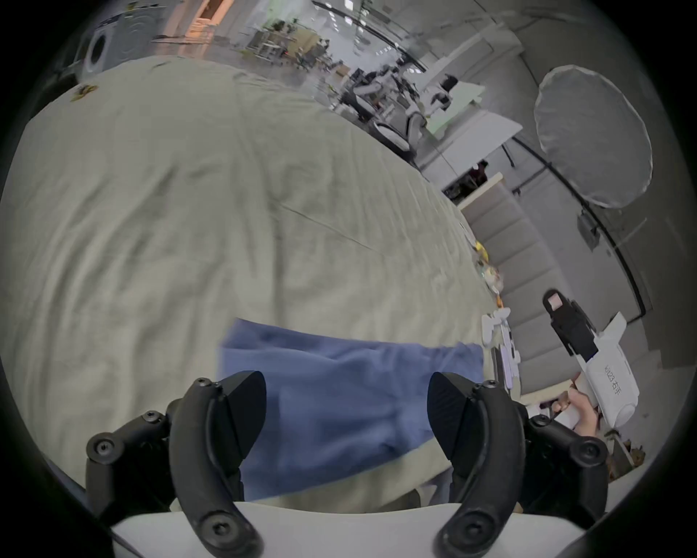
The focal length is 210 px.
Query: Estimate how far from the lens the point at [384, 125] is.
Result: 93 in
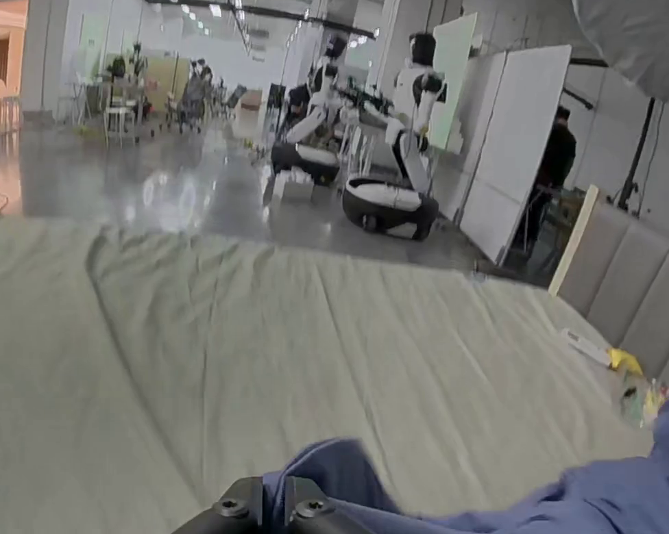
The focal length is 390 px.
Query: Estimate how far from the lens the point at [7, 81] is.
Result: 178 in
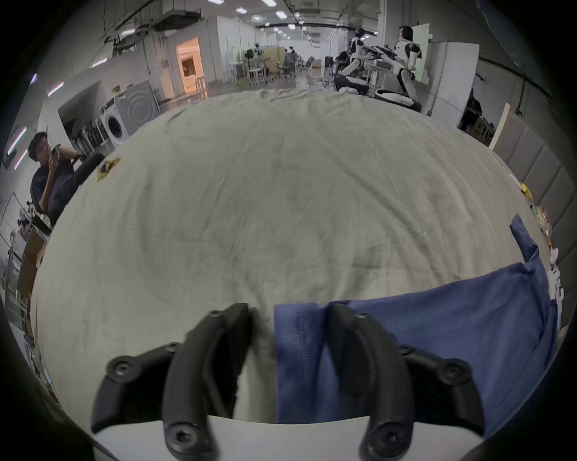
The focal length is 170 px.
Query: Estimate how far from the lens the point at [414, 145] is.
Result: 10 in
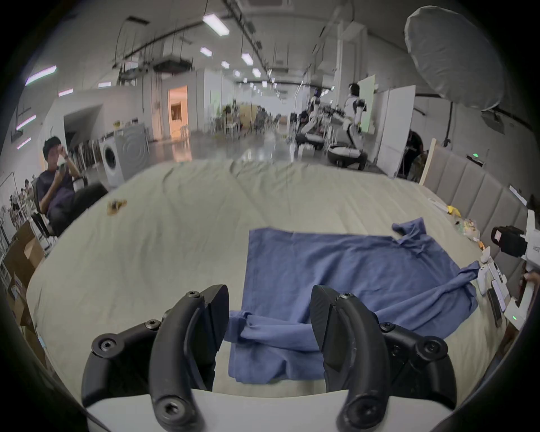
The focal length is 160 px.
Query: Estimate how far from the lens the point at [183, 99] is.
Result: 191 in
